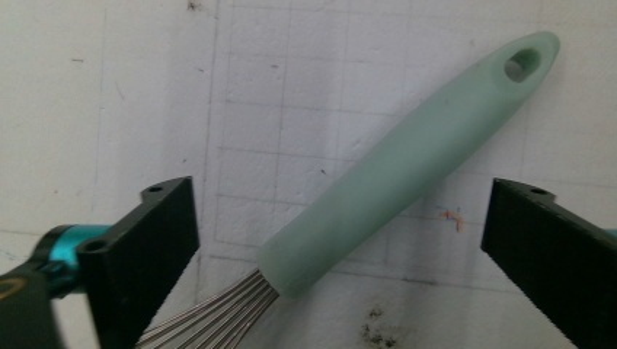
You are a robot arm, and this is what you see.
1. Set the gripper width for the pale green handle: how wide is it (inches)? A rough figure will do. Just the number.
1
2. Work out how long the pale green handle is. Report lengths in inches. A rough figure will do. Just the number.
5
